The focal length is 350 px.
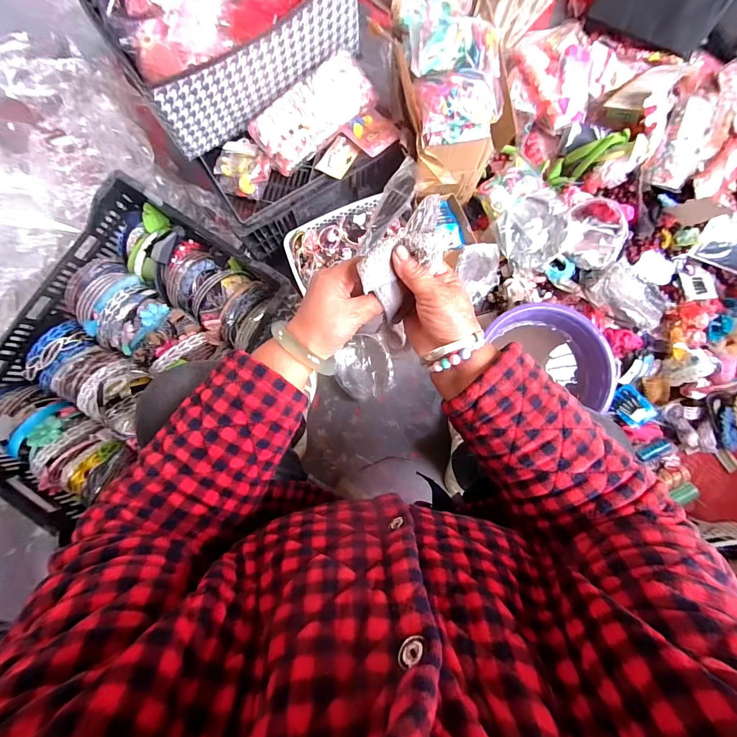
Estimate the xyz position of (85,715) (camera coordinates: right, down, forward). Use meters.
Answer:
(-0.109, 0.134, 0.131)

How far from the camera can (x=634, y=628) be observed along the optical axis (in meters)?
0.179

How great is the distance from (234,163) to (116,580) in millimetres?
694

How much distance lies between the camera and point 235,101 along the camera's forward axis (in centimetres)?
60.4

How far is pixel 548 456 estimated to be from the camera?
292 mm

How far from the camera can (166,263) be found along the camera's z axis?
66.3cm

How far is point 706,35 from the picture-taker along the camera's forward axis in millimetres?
859

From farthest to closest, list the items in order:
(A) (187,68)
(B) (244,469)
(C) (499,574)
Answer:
(A) (187,68) → (B) (244,469) → (C) (499,574)

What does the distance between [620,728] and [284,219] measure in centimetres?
81.5

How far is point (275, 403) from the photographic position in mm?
303

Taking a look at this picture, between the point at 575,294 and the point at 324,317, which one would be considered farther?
the point at 575,294

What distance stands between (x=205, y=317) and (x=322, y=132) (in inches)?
16.41

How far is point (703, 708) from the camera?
141mm

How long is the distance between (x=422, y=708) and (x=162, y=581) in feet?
0.601

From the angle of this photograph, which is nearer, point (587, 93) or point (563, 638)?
point (563, 638)

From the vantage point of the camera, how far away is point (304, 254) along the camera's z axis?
2.527 feet

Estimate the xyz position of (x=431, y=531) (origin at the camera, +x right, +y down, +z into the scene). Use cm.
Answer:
(5.0, 13.1, 27.7)

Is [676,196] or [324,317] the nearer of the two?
[324,317]

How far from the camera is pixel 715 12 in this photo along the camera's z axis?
2.741ft

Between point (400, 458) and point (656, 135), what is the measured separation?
0.954 meters

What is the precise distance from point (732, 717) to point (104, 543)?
35.3 centimetres

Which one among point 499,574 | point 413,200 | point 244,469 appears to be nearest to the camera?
point 499,574

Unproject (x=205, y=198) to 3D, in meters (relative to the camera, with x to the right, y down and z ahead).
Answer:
(-0.415, -0.430, 0.867)
